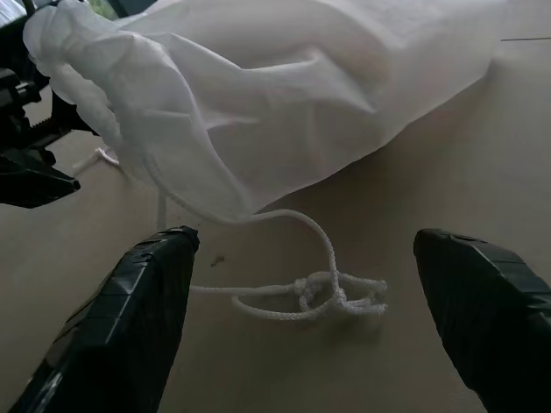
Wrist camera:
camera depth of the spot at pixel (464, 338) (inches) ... 3.0
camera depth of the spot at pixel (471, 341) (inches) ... 2.9
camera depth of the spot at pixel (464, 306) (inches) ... 3.0
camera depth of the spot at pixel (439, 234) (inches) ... 3.5
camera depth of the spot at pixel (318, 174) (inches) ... 6.2
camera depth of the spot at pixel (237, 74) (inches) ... 5.2
